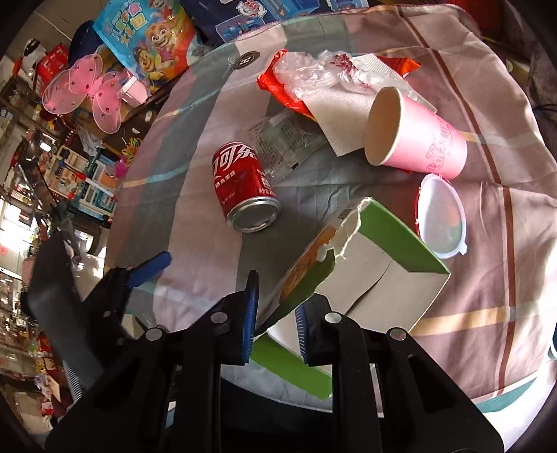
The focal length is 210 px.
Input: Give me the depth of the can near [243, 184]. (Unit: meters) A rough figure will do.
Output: 0.20 m
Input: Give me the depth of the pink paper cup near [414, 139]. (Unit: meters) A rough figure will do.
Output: 0.12 m
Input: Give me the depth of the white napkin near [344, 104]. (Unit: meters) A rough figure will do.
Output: 0.20 m
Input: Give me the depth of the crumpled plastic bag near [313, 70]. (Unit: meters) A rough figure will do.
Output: 0.18 m
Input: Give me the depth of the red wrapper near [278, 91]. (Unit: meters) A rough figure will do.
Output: 0.20 m
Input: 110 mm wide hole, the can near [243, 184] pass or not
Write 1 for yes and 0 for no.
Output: 1
